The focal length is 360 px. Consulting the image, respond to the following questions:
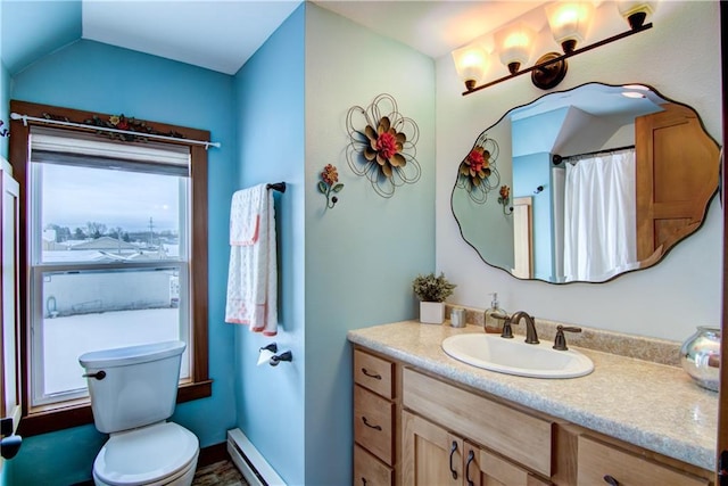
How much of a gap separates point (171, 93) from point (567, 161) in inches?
86.0

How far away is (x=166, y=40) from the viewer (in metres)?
1.94

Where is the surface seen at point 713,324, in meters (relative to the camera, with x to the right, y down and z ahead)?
(1.17, 0.27, 1.21)

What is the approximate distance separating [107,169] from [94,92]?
0.40 metres

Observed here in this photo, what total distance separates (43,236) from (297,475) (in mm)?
1747

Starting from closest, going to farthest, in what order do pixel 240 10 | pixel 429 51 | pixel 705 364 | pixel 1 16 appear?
pixel 705 364 → pixel 1 16 → pixel 240 10 → pixel 429 51

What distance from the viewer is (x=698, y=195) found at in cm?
123

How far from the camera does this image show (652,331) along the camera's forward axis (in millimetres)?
1335

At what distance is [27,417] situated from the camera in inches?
68.8

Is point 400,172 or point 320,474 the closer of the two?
point 320,474

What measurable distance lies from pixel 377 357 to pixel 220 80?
199 cm

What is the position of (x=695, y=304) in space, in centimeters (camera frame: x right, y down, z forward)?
(113, 21, 124)

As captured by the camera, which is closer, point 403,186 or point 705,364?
point 705,364

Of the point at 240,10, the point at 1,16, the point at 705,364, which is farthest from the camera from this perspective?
the point at 240,10

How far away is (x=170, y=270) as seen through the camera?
2219mm

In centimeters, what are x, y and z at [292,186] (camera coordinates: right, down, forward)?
(-34, -27, 171)

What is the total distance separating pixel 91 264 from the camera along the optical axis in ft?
6.48

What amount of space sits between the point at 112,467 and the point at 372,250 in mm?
1498

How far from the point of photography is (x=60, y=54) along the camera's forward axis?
1860 millimetres

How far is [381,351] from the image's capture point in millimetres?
1558

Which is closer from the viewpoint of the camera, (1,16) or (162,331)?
(1,16)

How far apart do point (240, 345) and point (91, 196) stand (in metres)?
1.19

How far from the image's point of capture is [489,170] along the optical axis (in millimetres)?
1877
